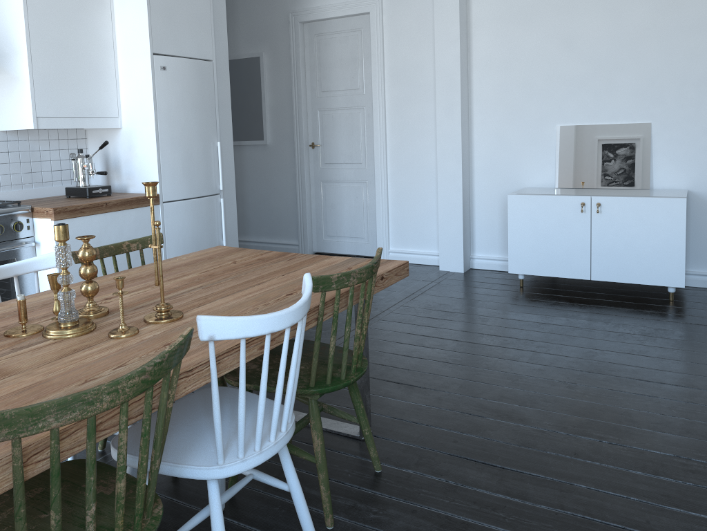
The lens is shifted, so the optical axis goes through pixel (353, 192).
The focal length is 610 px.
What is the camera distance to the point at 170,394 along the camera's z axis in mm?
1316

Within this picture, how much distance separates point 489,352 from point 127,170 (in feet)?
8.83

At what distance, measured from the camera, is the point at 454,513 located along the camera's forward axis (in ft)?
6.50

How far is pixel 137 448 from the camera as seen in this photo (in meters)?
1.59

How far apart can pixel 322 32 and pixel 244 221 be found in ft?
7.23

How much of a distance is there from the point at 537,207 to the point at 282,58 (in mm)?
3069

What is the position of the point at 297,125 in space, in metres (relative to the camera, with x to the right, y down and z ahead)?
(-0.56, -0.68, 6.17)

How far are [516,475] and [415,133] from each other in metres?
3.73

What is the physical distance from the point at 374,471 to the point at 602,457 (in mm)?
859

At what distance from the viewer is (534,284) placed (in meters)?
4.81

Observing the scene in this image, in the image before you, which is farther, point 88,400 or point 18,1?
point 18,1

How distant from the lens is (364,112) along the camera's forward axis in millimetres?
5874

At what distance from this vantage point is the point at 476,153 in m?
5.31

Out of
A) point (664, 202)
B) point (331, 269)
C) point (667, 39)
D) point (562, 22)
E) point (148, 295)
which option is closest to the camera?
point (148, 295)

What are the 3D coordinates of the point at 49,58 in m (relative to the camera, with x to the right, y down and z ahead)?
(-1.87, -0.82, 3.73)

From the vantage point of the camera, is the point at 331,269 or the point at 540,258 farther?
the point at 540,258

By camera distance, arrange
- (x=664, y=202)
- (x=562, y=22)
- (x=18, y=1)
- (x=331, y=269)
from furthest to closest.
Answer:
(x=562, y=22)
(x=664, y=202)
(x=18, y=1)
(x=331, y=269)

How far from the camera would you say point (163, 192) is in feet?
13.5

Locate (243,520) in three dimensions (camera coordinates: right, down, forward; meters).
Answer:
(-0.36, 1.07, 1.98)

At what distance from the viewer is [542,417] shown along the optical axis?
261cm

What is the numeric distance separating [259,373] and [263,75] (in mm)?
4670

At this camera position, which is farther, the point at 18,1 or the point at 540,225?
the point at 540,225

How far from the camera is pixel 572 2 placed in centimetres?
480
